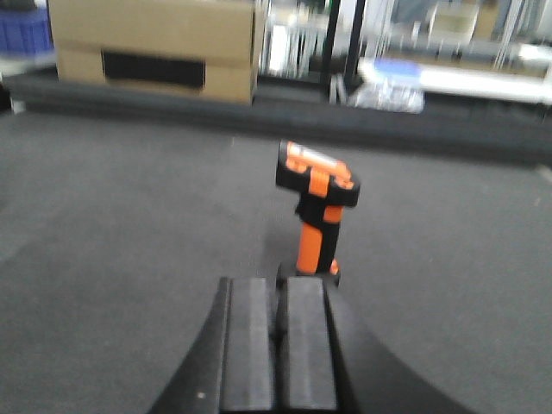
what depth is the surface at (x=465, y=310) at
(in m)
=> Roughly 0.536 meters from the viewpoint.
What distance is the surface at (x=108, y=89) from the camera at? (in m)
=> Looks like 1.047 meters.
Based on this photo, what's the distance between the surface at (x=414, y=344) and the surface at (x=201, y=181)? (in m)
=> Close to 0.472 meters.
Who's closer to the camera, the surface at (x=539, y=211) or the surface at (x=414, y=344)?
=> Going with the surface at (x=414, y=344).
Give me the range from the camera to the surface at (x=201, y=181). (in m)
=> 0.793 meters or so.
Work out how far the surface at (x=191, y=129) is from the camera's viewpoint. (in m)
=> That's 1.055 meters.
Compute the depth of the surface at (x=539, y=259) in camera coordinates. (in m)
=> The surface at (x=539, y=259) sits about 0.659 meters away.
